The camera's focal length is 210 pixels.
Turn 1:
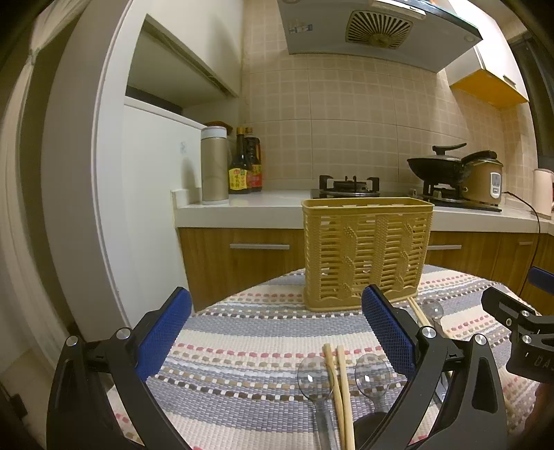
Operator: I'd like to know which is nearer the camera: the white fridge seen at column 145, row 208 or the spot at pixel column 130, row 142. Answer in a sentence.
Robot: It looks like the spot at pixel column 130, row 142 is nearer.
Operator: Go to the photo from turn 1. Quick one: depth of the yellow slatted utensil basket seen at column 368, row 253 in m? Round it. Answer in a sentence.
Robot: The depth is 0.25 meters.
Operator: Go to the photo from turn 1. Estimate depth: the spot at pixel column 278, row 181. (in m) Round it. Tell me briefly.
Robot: Depth: 1.03 meters.
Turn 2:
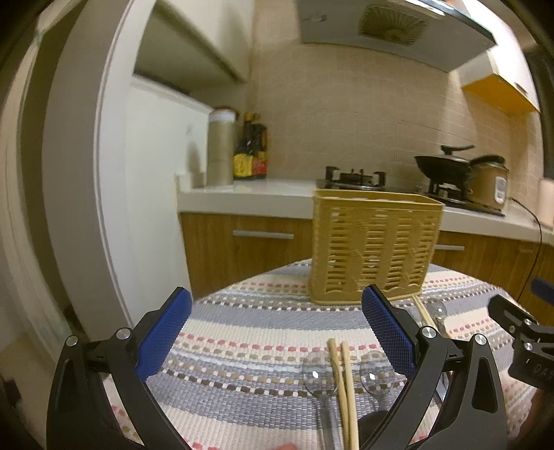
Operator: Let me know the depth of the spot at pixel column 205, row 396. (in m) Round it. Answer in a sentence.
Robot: It's 0.14 meters away.
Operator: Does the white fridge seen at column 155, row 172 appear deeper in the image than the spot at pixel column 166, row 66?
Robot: No
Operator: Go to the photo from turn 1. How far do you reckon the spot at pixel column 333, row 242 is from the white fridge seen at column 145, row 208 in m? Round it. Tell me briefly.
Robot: Around 0.39 meters.
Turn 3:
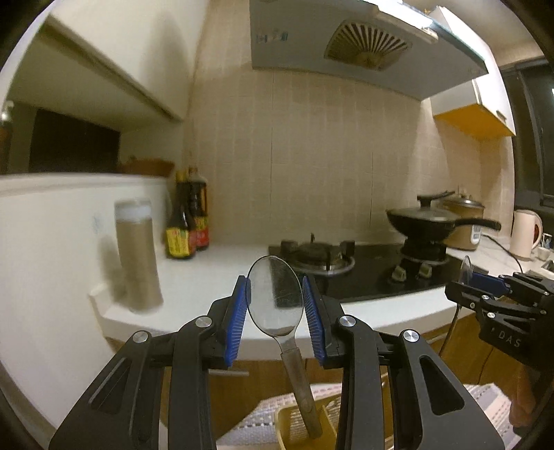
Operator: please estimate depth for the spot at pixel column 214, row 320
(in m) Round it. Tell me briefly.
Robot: Close to 0.08 meters.
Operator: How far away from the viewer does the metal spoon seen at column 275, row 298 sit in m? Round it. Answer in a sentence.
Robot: That's 0.11 meters.
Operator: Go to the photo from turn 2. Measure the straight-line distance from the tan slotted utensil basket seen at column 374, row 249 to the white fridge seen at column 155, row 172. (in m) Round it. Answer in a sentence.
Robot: That's roughly 0.44 meters.
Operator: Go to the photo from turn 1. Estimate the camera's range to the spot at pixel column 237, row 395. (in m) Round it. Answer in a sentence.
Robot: That's 0.15 meters.
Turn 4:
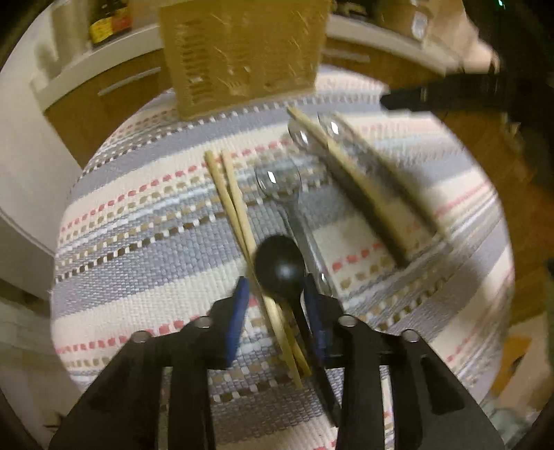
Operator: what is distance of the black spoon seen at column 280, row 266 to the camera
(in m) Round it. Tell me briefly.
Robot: Depth: 0.12 meters.
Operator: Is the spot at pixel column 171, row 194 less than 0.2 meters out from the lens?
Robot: Yes
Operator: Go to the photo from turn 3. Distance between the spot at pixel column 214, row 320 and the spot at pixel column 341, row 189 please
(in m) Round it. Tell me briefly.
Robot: 0.86 meters
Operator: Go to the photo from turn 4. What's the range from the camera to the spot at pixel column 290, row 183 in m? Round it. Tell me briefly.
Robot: 0.18 meters.
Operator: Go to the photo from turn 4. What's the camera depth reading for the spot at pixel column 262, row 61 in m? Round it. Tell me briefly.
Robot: Depth: 0.18 meters.
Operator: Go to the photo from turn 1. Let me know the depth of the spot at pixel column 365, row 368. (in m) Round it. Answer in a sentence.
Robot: The camera is 0.17 meters from the spot at pixel column 365, row 368.
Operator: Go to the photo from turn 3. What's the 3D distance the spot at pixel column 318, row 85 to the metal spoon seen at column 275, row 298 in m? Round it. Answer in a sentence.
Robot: My estimate is 0.96 meters.
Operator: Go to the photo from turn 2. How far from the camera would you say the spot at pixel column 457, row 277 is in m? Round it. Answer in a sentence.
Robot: The camera is 0.30 meters from the spot at pixel column 457, row 277.
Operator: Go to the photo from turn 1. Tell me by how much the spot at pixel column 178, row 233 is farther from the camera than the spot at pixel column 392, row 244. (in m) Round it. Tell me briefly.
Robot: 0.28 meters.
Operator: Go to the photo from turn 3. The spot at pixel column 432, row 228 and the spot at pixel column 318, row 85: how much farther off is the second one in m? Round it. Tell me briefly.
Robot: Something like 0.22 meters.
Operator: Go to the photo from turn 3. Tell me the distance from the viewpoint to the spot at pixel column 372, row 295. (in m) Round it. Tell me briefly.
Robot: About 0.41 meters.
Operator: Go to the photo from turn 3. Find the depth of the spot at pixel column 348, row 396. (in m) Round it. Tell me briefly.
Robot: 0.04 meters, roughly.
